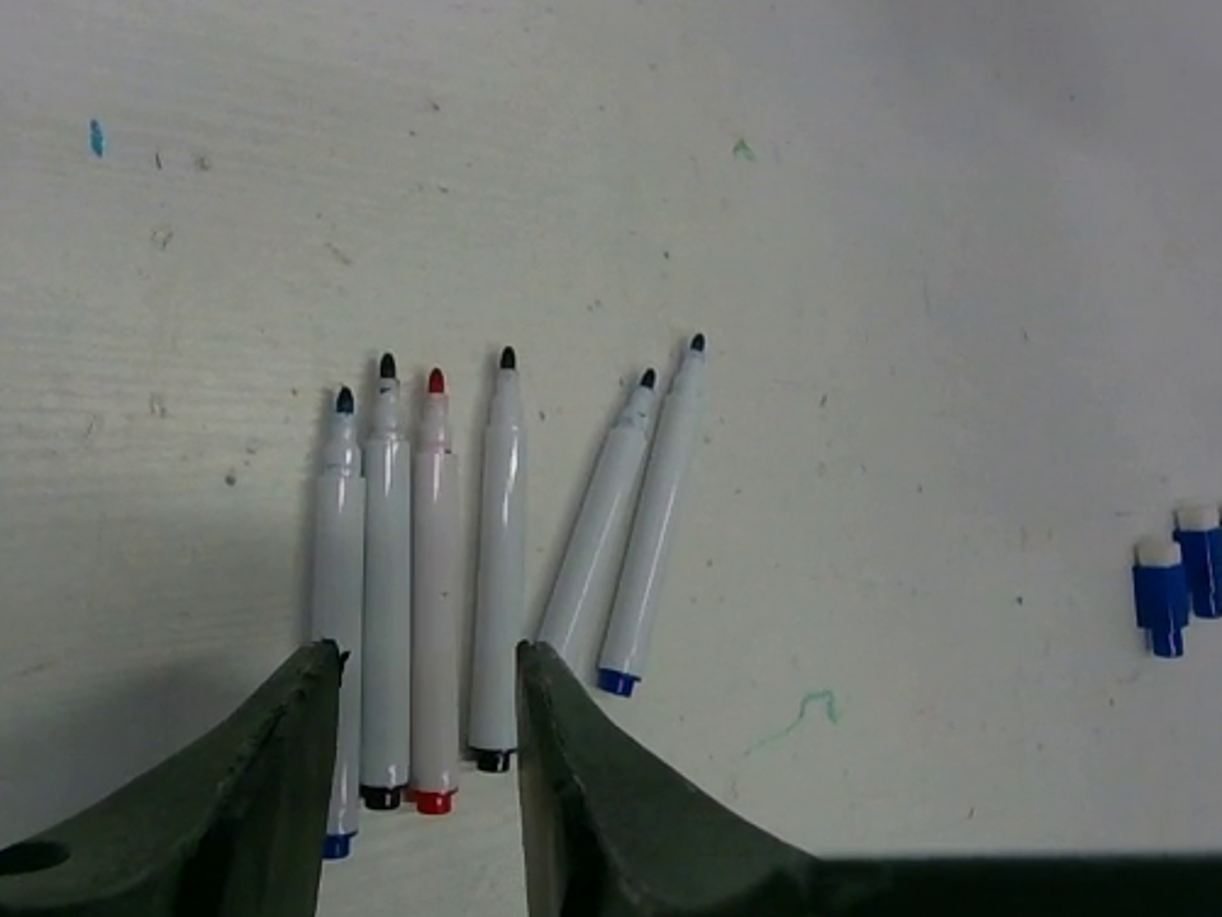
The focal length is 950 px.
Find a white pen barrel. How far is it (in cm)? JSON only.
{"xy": [437, 498], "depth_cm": 19.4}
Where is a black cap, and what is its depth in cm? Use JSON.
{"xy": [376, 798], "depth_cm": 18.4}
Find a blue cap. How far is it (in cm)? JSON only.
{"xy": [615, 681], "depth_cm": 21.2}
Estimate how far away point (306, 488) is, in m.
0.183
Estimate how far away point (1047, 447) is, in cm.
31.2
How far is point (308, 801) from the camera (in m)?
0.108
